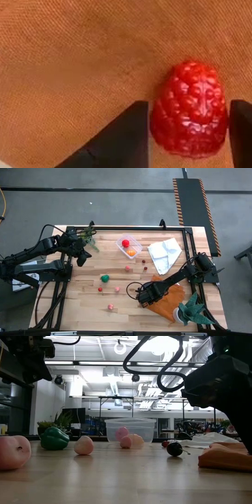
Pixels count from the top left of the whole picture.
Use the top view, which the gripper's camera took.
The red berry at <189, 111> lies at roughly 9.9 cm from the camera.
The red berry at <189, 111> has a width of 2.0 cm.
